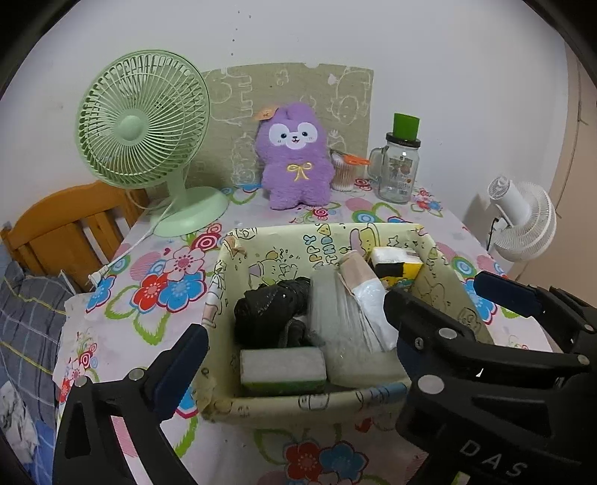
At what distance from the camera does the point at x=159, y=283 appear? about 28.7 cm
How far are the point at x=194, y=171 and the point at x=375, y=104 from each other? about 45.6 cm
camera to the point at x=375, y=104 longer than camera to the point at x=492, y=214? no
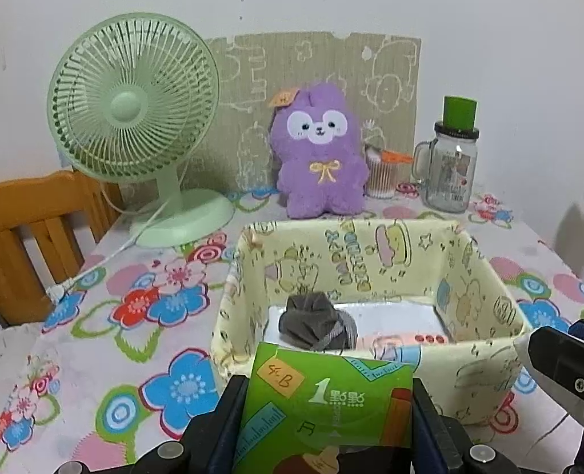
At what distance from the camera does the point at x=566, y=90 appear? about 54.8 cm
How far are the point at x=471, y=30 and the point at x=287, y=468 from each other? about 70.7 cm
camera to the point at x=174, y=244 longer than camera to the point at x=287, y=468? yes
